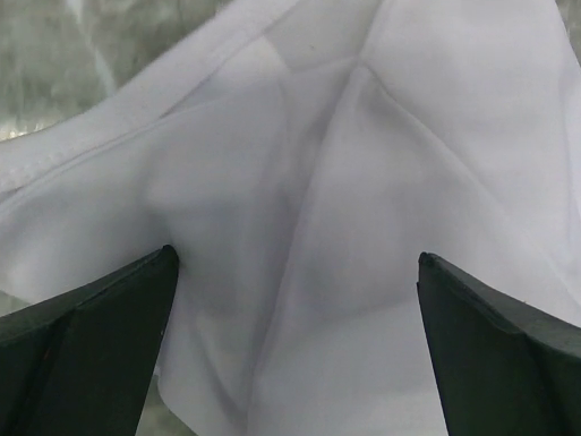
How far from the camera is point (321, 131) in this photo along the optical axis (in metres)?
0.17

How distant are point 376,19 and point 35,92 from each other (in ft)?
0.39

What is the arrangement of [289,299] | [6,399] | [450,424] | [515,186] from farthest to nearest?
[515,186] → [289,299] → [450,424] → [6,399]

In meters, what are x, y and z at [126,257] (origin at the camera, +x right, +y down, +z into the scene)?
(-0.054, 0.013, 0.150)

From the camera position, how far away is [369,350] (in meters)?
0.19

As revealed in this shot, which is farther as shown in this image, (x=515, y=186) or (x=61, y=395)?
(x=515, y=186)

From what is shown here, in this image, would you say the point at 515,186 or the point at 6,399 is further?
the point at 515,186

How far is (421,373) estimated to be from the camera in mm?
193

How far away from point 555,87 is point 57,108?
0.677 feet

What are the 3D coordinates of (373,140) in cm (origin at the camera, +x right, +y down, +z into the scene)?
(3.3, -3.1, 17.5)

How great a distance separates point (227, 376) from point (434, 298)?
0.288 ft

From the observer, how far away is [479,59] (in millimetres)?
184

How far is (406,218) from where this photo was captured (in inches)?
7.26

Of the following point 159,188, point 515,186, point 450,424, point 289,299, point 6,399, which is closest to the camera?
point 6,399

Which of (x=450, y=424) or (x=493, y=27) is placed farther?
(x=493, y=27)

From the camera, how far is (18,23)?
13.3 centimetres

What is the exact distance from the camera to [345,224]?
177 millimetres

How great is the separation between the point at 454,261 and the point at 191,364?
0.385ft

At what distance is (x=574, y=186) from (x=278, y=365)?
0.17 m

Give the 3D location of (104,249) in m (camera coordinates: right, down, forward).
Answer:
(-0.060, 0.010, 0.147)

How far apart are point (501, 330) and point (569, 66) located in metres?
0.17

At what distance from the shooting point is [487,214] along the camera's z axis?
0.20m

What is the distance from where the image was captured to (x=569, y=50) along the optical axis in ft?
0.64
